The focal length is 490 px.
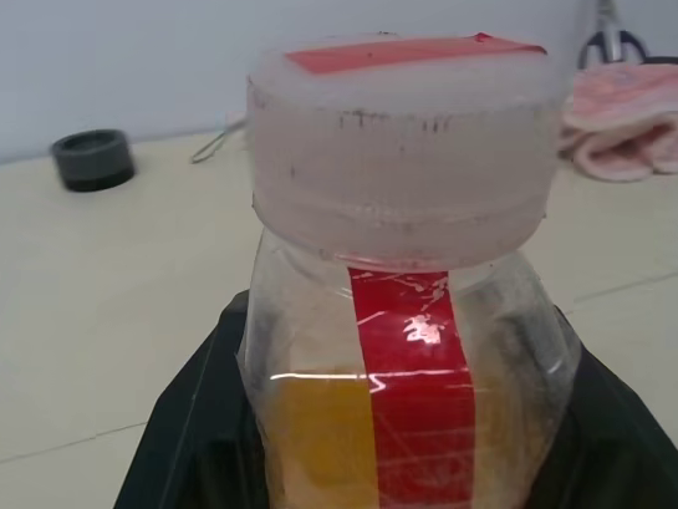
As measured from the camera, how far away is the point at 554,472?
6.4 cm

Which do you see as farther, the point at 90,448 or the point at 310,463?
the point at 90,448

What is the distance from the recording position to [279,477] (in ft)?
0.211

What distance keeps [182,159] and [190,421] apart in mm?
436

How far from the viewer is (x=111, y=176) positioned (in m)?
0.420

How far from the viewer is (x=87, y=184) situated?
1.356 ft

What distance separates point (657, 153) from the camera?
15.08 inches

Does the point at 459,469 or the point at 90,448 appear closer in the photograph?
the point at 459,469

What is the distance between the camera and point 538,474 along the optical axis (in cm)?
6.5

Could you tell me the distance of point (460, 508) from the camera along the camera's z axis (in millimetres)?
62

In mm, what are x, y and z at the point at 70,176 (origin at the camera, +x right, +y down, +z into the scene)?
(-228, -67, 409)

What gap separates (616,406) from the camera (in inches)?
2.53

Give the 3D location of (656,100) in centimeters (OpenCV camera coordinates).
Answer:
(25.0, -12.2, 38.1)

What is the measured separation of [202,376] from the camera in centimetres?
6.7

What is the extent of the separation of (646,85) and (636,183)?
0.316 ft

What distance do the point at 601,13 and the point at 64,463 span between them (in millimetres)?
687

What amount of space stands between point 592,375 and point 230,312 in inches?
2.11

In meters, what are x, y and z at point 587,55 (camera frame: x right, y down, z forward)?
(0.304, -0.244, 0.592)

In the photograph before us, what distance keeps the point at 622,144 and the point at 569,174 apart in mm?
50
